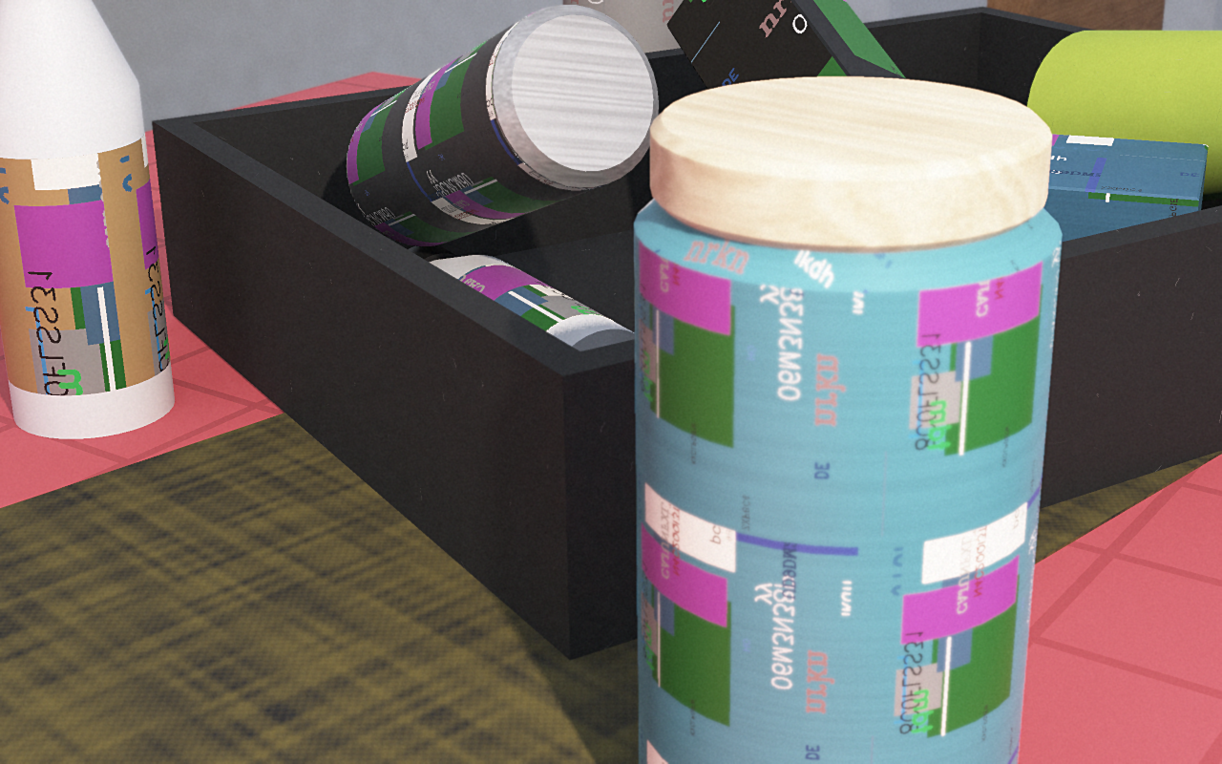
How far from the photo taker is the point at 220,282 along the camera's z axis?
0.618m

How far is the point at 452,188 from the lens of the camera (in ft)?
1.798

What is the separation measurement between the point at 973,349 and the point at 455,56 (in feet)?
12.782

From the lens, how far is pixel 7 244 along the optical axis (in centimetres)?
55.1

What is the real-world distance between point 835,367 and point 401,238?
0.335 m

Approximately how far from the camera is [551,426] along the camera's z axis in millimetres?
420

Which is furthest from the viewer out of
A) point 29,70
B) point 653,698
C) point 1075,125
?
point 1075,125

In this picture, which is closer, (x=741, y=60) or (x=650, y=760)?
(x=650, y=760)

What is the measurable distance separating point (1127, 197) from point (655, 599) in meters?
0.297

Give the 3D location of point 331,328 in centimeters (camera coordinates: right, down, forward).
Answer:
(-8.3, -1.6, 53.3)

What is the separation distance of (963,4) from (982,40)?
2.938 m

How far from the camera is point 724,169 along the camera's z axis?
29.8 cm

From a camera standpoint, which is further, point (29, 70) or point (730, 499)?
point (29, 70)

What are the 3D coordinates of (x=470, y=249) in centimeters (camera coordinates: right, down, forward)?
(-5.7, -5.3, 72.2)

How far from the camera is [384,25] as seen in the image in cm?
414.0

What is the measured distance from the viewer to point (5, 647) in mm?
447

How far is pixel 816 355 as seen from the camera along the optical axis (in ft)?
0.978
